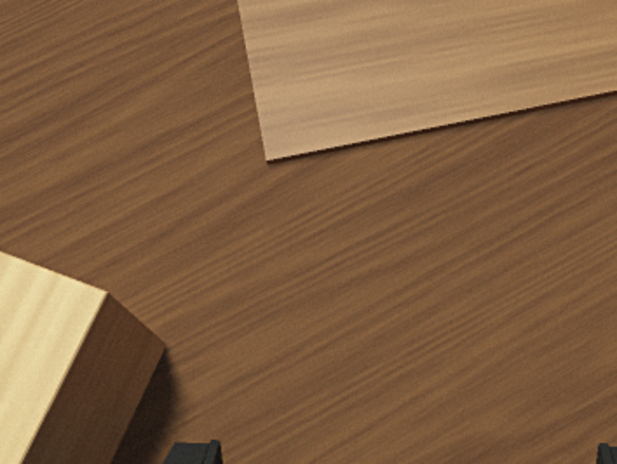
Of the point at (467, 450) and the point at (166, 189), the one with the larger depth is the point at (166, 189).
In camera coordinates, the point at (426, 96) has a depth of 19.1 cm.
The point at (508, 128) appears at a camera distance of 18.8 cm.
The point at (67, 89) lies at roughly 20.3 cm from the camera.
